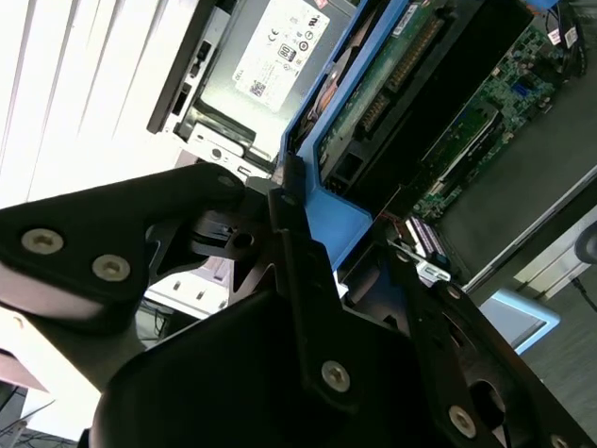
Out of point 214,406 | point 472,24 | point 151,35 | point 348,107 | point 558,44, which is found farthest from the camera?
point 151,35

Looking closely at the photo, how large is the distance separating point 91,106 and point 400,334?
0.482 m

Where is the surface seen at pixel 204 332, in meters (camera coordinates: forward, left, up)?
(0.069, 0.017, -0.020)

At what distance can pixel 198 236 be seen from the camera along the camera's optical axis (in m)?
0.104

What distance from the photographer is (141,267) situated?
0.071m

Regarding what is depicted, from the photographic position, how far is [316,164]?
144 mm

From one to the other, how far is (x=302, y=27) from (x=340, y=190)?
0.186 meters

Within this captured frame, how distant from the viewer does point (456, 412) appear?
0.070m

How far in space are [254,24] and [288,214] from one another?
210 millimetres

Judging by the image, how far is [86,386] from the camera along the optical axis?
61mm

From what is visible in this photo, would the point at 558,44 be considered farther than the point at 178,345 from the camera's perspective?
Yes

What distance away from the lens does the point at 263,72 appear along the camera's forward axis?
0.281m

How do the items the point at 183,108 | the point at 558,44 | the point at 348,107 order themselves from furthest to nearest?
the point at 558,44, the point at 183,108, the point at 348,107

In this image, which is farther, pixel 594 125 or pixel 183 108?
pixel 594 125

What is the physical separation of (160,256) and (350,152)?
7.0cm

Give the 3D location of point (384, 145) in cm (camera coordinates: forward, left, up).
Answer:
(12.3, -2.8, 2.6)

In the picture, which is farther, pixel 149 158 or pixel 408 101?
pixel 149 158

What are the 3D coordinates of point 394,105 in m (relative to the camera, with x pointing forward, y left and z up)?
(0.118, -0.031, 0.038)

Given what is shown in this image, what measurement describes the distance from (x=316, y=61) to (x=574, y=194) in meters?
0.250

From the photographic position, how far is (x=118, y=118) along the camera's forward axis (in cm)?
45.6

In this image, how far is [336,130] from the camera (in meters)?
0.145

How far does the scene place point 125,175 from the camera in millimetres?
498

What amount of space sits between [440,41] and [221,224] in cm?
8.3
